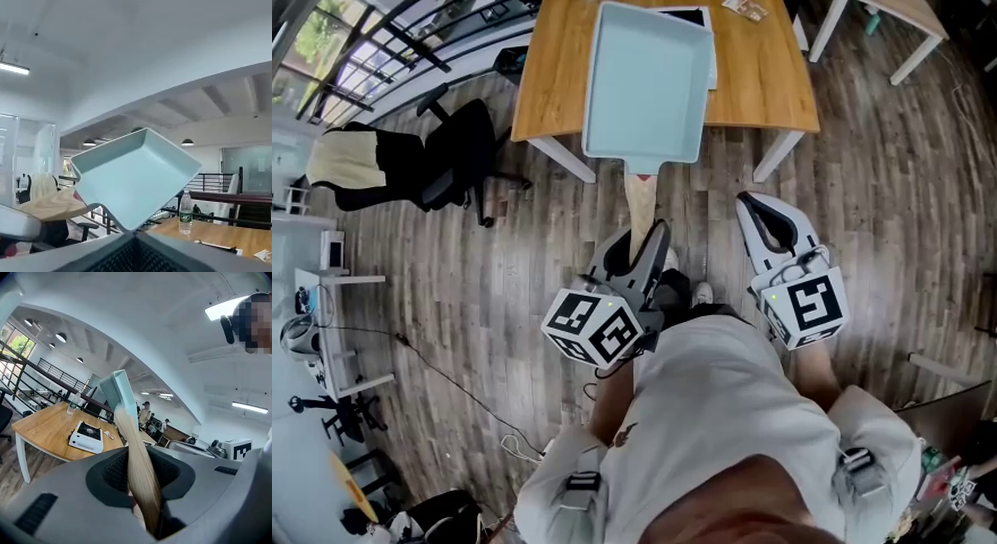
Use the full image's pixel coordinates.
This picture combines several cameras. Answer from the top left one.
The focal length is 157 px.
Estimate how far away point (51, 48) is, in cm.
265.9
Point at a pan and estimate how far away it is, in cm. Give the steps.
Pixel: (134, 173)
Endpoints: (106, 143), (162, 205)
Apparent span = √((162 - 106)² + (205 - 143)²) = 84 px
Real span ≈ 15.7 cm
Depth = focal length · real span / apparent span = 157 · 15.7 / 84 = 29.3 cm
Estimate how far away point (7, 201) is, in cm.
275.4
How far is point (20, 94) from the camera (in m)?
2.974
